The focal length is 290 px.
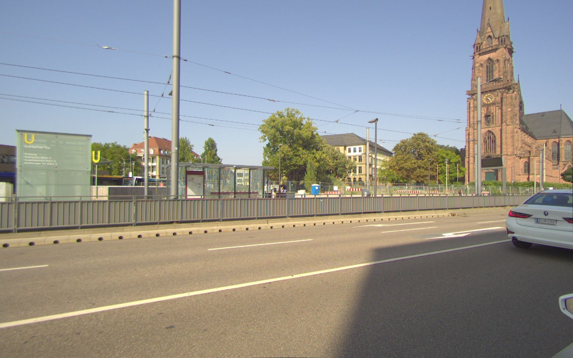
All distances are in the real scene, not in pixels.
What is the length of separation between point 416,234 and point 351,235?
204 centimetres

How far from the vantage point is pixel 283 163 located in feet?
244

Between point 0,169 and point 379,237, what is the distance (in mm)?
55088

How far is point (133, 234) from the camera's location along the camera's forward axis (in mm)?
8821

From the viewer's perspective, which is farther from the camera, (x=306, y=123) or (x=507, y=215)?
(x=306, y=123)

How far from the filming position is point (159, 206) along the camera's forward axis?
9.82m

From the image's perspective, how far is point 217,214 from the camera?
1081 cm

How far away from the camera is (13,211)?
7.89m

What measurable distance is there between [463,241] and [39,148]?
68.7 feet

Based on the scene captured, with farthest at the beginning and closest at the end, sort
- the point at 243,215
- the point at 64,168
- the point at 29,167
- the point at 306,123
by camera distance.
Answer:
the point at 306,123 → the point at 64,168 → the point at 29,167 → the point at 243,215

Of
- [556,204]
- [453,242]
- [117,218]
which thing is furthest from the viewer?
[117,218]

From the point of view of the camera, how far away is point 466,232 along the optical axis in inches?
364

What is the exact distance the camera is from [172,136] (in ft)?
33.2

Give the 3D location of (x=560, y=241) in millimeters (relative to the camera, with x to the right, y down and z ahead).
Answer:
(5007, 1069, 5415)

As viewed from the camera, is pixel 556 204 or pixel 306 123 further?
pixel 306 123

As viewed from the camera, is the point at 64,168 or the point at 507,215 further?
the point at 64,168

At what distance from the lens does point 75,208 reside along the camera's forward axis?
8627mm

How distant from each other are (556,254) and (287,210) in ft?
27.7

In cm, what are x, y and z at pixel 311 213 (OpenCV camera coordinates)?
(105, 142, 1335)

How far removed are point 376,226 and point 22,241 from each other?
10.8 m

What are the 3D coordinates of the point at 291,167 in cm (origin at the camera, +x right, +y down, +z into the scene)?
(62, -333, 7390)

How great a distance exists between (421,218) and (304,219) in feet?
20.2

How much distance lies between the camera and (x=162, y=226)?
970 cm
